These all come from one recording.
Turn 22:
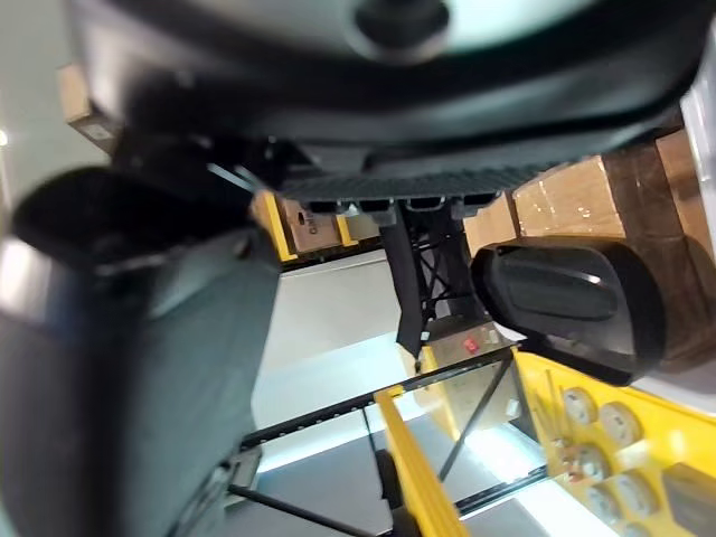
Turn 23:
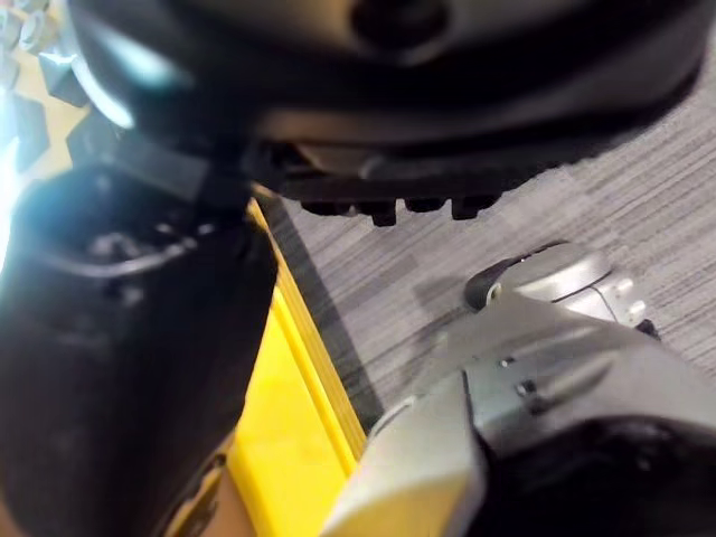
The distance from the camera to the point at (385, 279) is 26.9 in.
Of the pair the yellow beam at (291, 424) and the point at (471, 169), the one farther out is the yellow beam at (291, 424).
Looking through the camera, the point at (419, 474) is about 2.9 in away.
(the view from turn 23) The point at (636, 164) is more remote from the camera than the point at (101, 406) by 19.8 in.
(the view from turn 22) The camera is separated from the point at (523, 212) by 19.4 in.
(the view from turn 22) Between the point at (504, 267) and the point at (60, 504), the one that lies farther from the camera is the point at (504, 267).
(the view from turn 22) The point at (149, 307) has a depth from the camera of 1.7 in.
